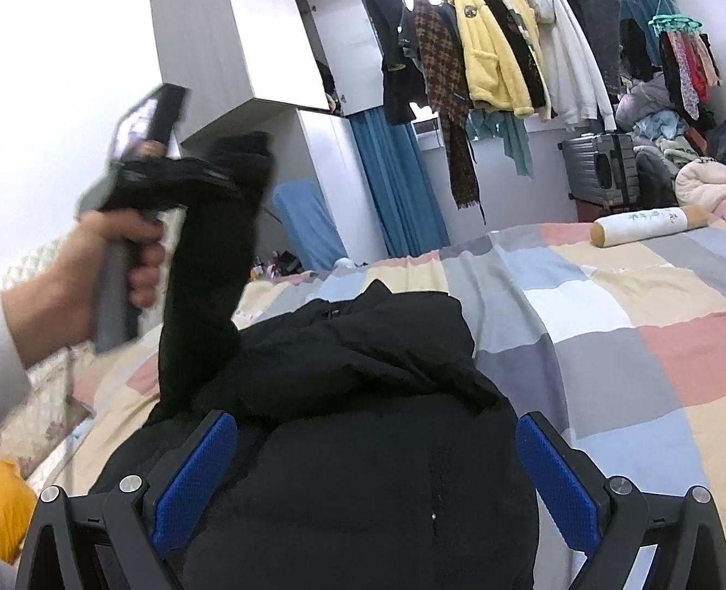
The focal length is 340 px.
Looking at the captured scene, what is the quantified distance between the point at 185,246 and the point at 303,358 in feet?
0.595

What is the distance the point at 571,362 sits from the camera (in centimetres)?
35.5

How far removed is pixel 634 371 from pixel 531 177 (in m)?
1.490

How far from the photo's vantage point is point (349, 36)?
5.695 ft

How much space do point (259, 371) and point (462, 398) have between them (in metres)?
0.235

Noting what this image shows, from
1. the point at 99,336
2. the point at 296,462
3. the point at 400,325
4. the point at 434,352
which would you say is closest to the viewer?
the point at 99,336

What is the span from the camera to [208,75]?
1055mm

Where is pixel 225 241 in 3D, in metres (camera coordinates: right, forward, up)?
(-0.141, 0.324, 0.057)

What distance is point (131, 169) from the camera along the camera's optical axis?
0.171 meters

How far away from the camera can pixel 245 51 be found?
100.5cm

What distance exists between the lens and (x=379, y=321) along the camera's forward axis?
40.6 cm

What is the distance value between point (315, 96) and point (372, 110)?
0.547 meters

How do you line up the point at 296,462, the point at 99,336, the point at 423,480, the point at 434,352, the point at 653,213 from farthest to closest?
1. the point at 653,213
2. the point at 434,352
3. the point at 296,462
4. the point at 423,480
5. the point at 99,336

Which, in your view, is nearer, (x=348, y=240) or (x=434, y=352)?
(x=434, y=352)

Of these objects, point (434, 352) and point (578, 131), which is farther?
point (578, 131)

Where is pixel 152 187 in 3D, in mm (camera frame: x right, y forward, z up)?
(-141, 185, 74)

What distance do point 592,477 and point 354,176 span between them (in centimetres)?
201.9

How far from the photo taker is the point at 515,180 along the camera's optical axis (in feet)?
6.534

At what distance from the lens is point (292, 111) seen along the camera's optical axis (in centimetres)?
138.8

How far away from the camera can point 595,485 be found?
0.196 feet

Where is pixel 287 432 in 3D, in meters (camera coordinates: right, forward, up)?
(-0.086, 0.348, -0.153)

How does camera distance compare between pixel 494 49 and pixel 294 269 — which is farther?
pixel 294 269

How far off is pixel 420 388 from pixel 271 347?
189 mm
